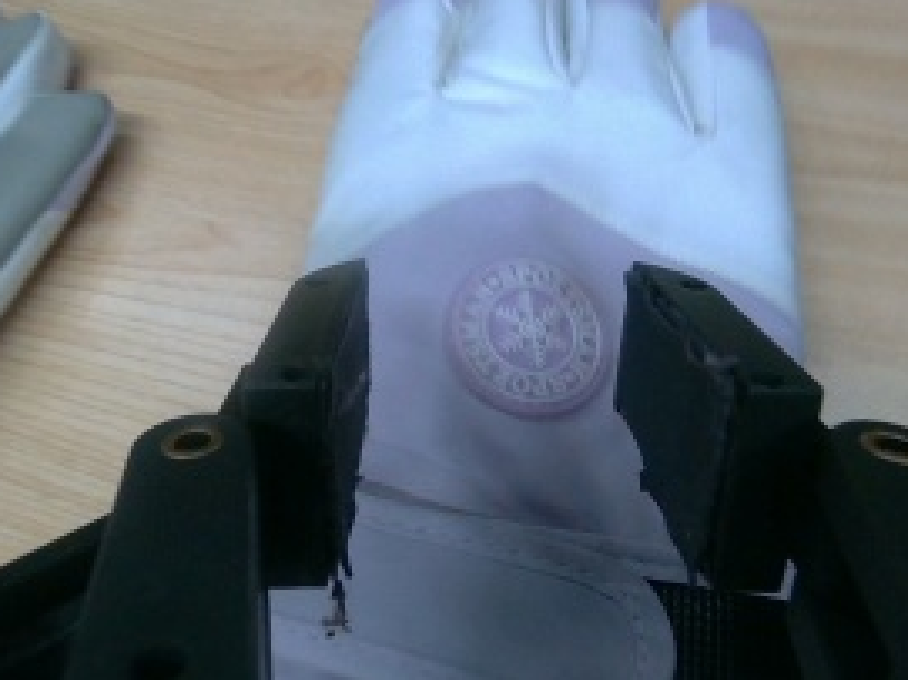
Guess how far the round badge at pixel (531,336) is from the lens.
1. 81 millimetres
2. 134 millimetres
2
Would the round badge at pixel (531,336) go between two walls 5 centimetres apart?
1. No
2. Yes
2
